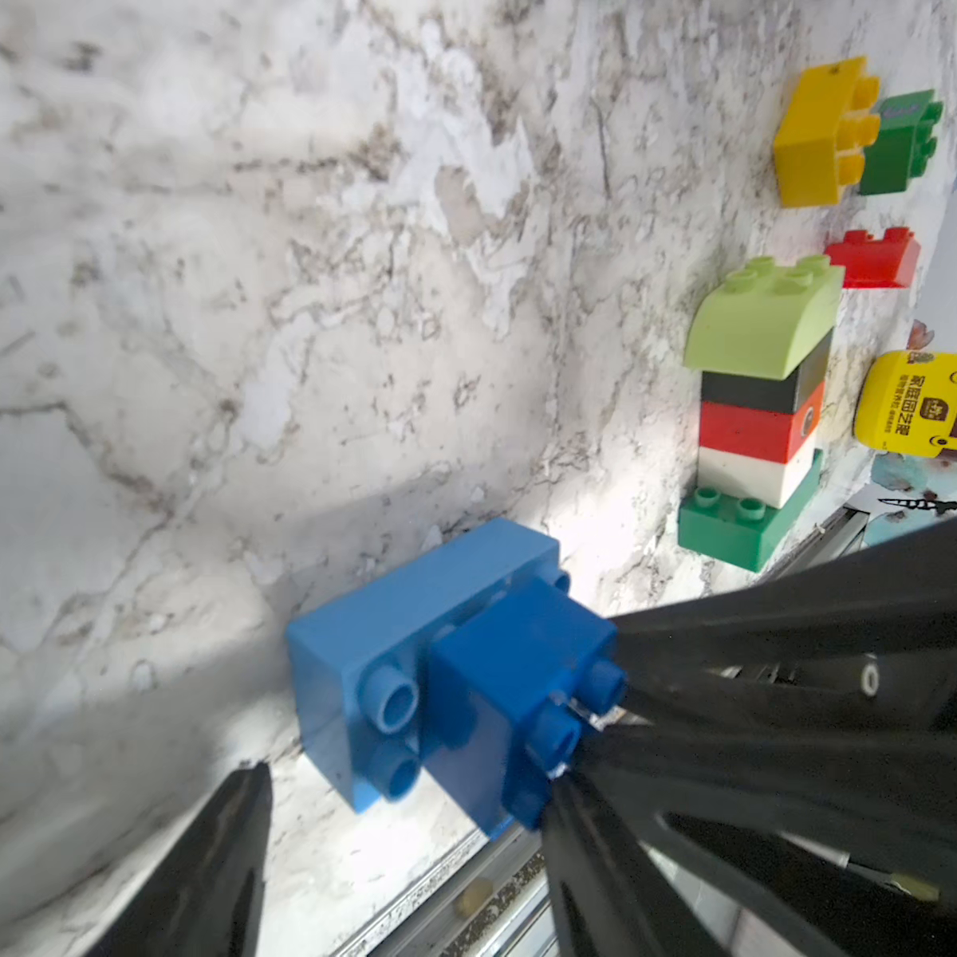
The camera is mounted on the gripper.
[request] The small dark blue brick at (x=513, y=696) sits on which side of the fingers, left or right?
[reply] right
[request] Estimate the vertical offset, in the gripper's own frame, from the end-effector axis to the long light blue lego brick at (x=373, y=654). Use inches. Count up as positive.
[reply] 0.9
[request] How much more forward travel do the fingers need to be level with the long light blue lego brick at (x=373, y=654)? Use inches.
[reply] 0.3
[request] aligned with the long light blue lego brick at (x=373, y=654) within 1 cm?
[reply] no
